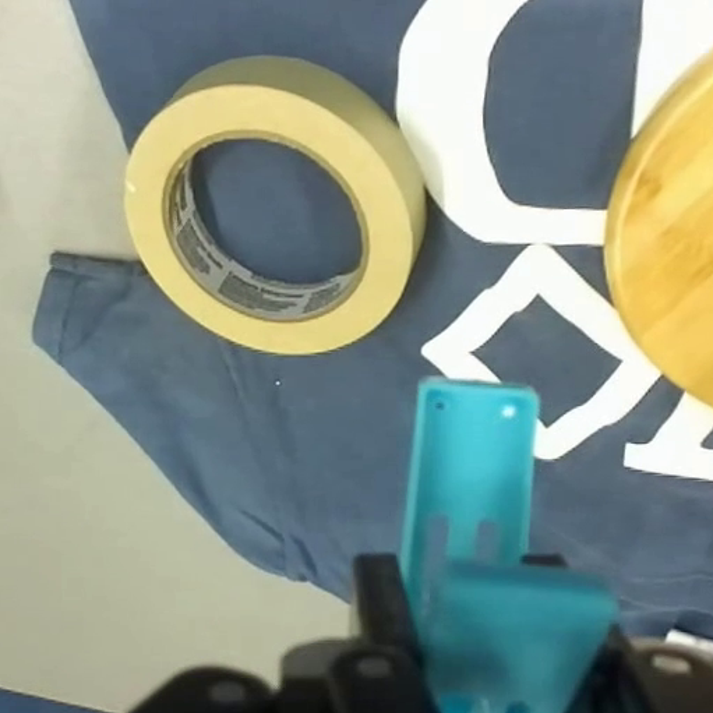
(1) To separate the tape roll from the blue clip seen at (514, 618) by inserting the gripper between them, on which side of the tape roll does it enter in the image, right or left?
Solution: Right
(2) With the camera held level facing south, which way from centre lies the blue clip, west or east?
Solution: West
(3) Suppose the lens is sharp at the distance of the tape roll. Is the blue clip blurry from being behind the focus or in front of the focus?
Solution: In front of the focus
(4) Imagine walking toward the camera from a point far beyond both objects along its line of sight. Which would you reach first, the blue clip or the tape roll?
Solution: The tape roll
